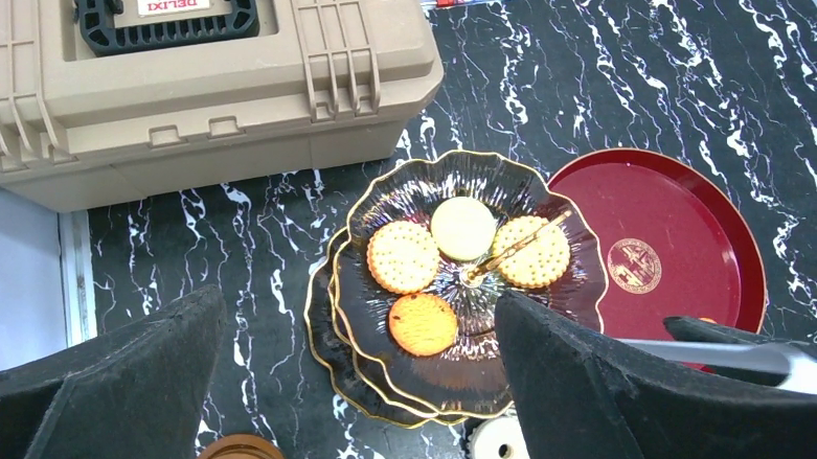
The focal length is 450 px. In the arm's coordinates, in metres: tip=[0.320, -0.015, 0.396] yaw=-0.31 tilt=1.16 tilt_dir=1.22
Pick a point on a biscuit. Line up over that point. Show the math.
Biscuit: at (421, 313)
Spot straight below the gripper: (340, 327)
Offset right in the image: about 0.051 m
Offset up in the image: about 0.010 m
Image right, in the arm's axes = (cos(yaw), sin(yaw)) = (cos(-0.31), sin(-0.31)) = (0.952, -0.305)
Image up, in the arm's axes = (-sin(yaw), cos(yaw)) = (0.305, 0.952)
Move = offset right * image right + offset up * image up = 0.051 * (0.952, -0.305) + 0.010 * (0.305, 0.952) = (0.052, -0.006) m
Goal = tip + move = (0.320, -0.015) + (0.052, -0.006) = (0.372, -0.021) m
Length of the move = sqrt(0.052^2 + (-0.006)^2) = 0.052 m
Lined up to begin with (within 0.02 m)? 0.052 >= 0.02, so no
